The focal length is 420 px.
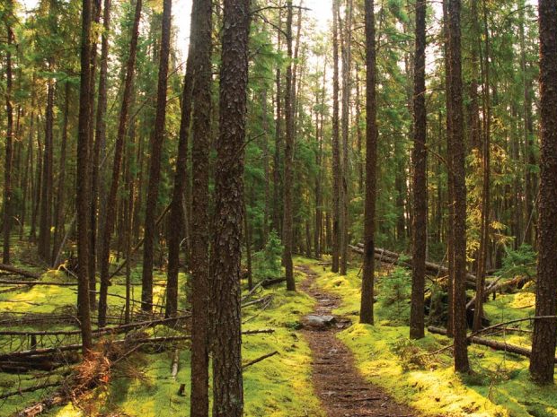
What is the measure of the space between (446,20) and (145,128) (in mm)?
19634

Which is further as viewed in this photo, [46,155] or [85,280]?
[46,155]

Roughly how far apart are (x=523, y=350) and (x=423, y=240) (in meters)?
3.18

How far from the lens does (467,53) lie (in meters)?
11.4

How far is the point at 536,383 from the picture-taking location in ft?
23.5

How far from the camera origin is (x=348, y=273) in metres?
24.1

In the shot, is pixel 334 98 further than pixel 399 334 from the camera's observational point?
Yes

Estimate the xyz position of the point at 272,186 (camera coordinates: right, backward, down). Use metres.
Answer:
(-0.53, -37.69, -1.93)

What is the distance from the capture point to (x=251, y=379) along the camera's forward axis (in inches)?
307

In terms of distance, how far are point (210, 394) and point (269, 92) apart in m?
33.9

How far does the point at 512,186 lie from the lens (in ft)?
90.2

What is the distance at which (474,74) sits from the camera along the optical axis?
10217 millimetres

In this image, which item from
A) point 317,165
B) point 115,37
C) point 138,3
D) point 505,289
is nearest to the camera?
point 138,3

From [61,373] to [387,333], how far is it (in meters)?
8.16

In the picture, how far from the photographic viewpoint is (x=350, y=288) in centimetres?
1951

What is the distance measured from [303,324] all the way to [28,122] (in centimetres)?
3229

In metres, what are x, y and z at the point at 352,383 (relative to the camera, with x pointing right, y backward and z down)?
(1.52, -8.62, 3.59)

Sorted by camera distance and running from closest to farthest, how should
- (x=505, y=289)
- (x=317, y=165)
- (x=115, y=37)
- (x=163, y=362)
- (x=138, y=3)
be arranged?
(x=163, y=362), (x=138, y=3), (x=505, y=289), (x=115, y=37), (x=317, y=165)

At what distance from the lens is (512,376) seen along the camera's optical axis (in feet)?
25.1

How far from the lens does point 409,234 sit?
36.1m

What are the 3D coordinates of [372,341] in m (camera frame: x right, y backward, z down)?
(2.47, -11.08, 3.50)

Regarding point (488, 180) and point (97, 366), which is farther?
point (488, 180)

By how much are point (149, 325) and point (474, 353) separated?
717cm
